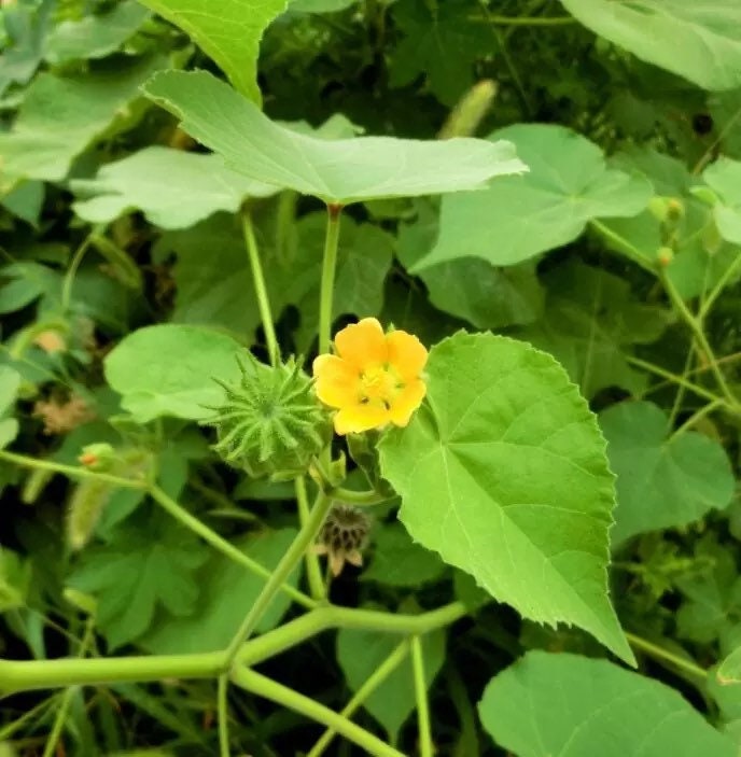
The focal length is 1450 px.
| width (the ribbed seed pod at (270, 421)) | 1.0 in |
| the yellow flower at (372, 377) width, estimated | 0.8 in |
| camera-nearest of the yellow petal at (360, 418) and the large green leaf at (322, 155) | The yellow petal |
| the green stem at (279, 574) size along longest axis | 1.6 in |
